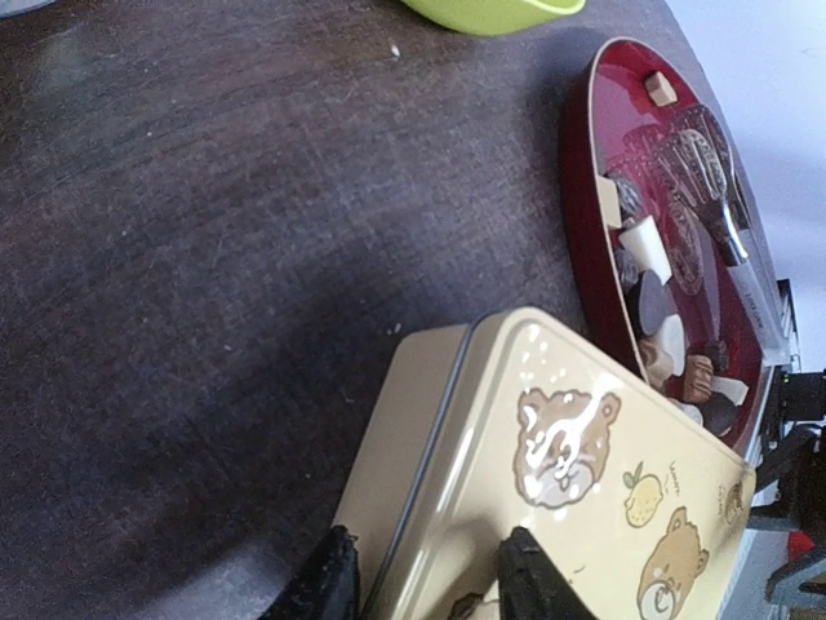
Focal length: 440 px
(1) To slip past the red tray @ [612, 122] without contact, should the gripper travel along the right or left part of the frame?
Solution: Left.
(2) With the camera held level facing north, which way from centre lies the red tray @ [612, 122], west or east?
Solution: East.
